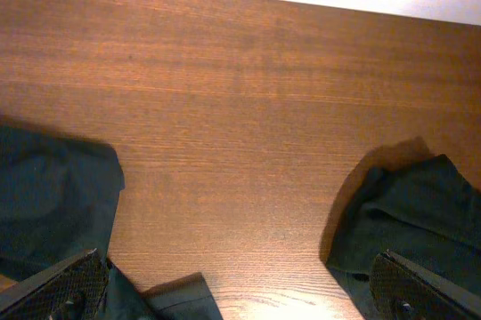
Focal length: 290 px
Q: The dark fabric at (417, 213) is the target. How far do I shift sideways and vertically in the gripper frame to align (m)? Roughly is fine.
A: right by 0.22, down by 0.14
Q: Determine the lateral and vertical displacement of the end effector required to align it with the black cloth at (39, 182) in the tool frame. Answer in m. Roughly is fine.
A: left by 0.23, down by 0.09
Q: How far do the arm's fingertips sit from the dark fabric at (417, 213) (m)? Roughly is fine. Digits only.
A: 0.35
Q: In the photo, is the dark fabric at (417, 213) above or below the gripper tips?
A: above
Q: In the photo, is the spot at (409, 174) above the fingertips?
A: yes
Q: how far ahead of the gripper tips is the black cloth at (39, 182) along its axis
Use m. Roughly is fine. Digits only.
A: 0.22
